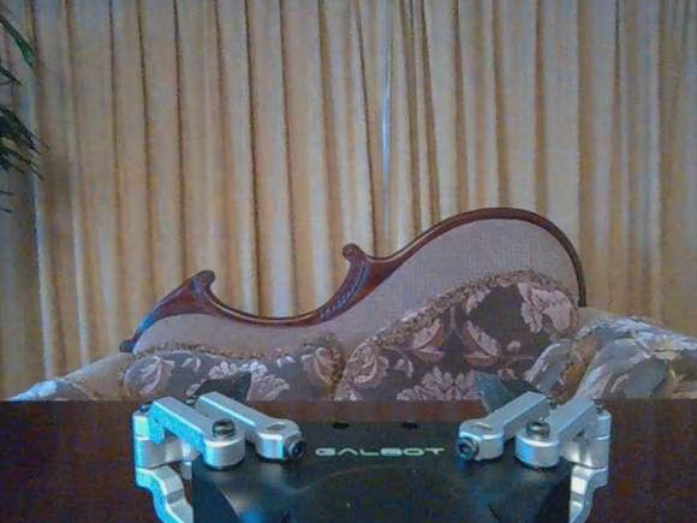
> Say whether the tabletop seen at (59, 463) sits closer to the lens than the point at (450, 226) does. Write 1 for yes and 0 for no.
1
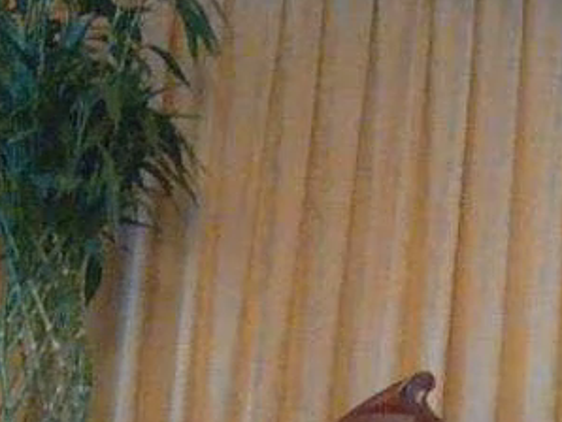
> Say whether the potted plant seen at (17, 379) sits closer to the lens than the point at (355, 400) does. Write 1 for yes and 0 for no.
1
